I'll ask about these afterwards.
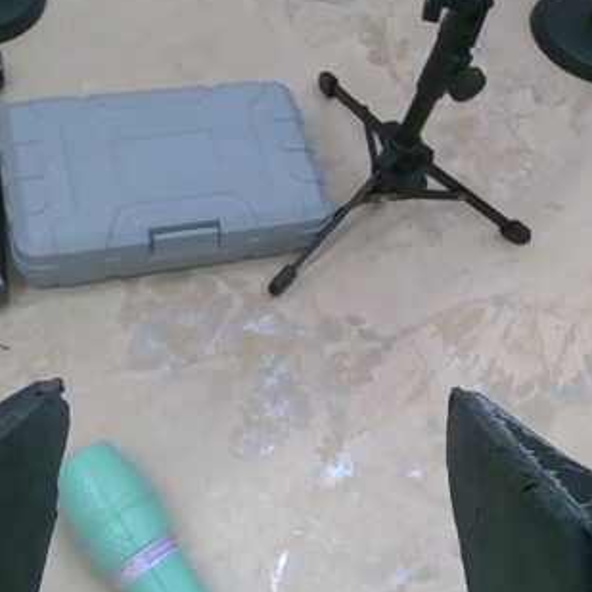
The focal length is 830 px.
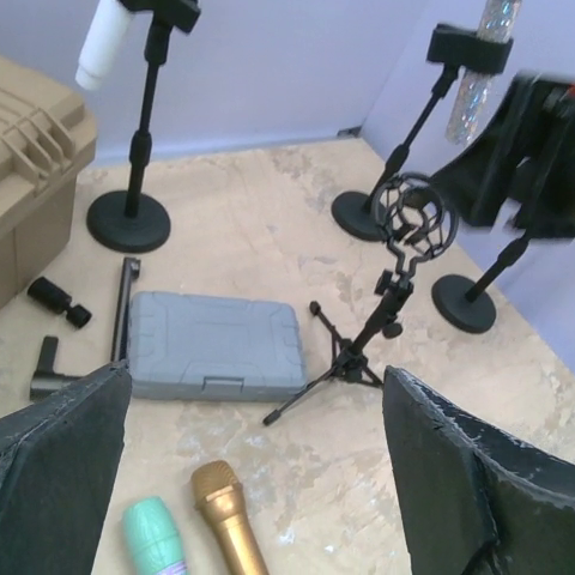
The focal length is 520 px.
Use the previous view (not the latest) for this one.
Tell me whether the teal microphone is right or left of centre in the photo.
left

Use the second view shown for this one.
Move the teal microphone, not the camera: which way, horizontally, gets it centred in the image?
right

